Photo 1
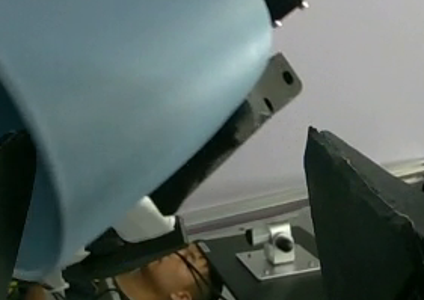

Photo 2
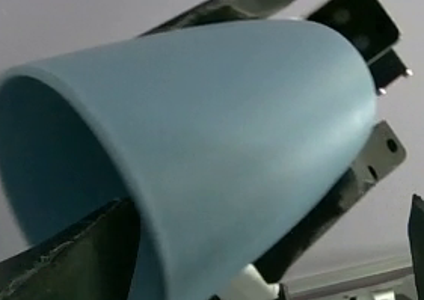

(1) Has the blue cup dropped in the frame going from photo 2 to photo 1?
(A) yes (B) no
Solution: (B)
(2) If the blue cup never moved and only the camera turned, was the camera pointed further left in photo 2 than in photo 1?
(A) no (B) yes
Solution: (B)
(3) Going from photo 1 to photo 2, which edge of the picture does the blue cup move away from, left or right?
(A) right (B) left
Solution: (B)
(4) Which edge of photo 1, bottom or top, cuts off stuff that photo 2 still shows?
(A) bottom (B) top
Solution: (B)
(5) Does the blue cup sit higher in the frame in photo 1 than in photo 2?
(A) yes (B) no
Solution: (A)
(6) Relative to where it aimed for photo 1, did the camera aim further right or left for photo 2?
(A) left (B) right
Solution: (A)
